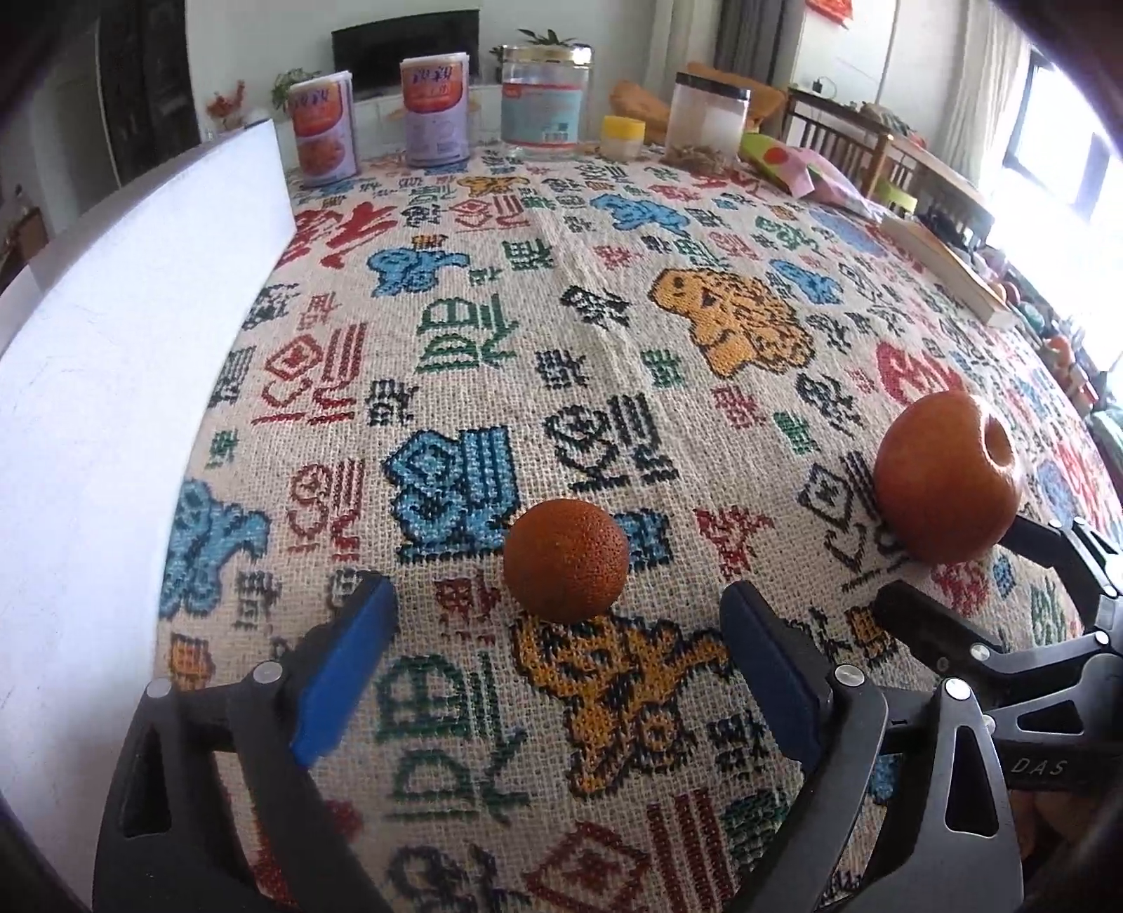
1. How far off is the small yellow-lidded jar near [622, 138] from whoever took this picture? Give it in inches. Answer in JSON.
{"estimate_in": 14.0}
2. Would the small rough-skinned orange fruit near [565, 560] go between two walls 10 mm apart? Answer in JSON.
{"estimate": false}
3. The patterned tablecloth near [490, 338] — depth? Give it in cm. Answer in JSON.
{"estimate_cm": 18.3}
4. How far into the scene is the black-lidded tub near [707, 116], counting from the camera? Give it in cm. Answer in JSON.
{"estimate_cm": 32.6}
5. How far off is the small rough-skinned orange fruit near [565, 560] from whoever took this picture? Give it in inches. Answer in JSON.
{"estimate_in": 3.9}
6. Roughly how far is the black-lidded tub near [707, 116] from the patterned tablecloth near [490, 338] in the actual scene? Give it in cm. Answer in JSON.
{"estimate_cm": 39.0}
